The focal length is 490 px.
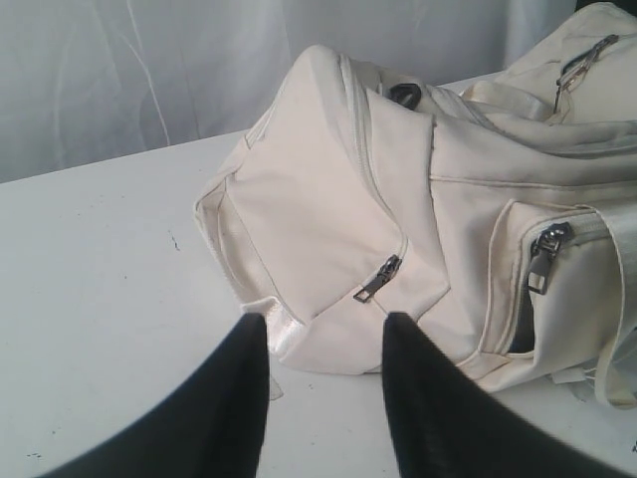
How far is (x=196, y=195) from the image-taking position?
569 millimetres

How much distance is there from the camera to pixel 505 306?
26.0 cm

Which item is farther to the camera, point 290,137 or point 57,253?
point 57,253

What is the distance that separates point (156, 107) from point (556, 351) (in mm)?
651

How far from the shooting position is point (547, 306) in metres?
0.24

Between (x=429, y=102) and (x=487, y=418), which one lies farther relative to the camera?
(x=429, y=102)

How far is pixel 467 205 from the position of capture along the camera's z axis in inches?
9.85

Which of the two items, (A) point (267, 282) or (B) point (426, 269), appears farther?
(A) point (267, 282)

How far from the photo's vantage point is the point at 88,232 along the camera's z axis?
515mm

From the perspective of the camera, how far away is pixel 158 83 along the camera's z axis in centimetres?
72.7

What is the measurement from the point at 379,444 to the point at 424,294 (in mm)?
91

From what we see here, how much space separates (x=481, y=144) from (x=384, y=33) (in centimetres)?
66.0

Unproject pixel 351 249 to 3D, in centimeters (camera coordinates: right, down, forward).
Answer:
(2.3, 2.2, 32.3)

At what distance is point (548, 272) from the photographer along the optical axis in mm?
235

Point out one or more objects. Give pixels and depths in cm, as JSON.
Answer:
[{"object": "cream duffel bag", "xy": [328, 188], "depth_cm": 33.3}]

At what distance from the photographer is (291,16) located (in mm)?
757

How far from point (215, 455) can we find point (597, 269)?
0.21m

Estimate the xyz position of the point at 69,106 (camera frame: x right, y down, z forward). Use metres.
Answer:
(-0.349, -0.155, 0.697)
